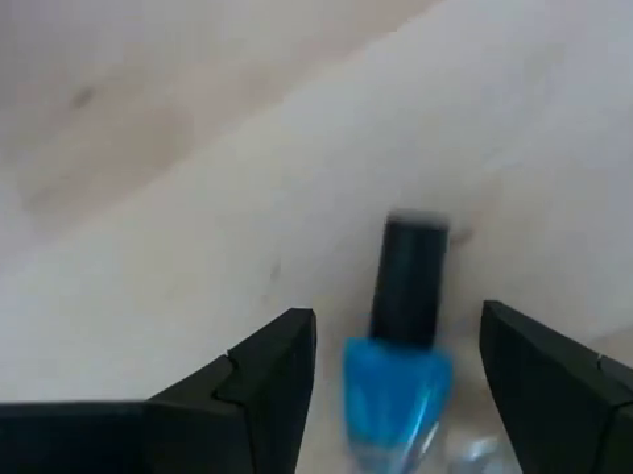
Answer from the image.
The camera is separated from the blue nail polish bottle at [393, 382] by 9.7 centimetres.
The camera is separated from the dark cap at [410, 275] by 10.1 centimetres.
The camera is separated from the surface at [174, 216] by 12.5 centimetres.
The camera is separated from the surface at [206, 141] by 12.3 centimetres.
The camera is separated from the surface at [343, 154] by 11.3 centimetres.
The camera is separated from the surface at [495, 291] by 10.4 centimetres.
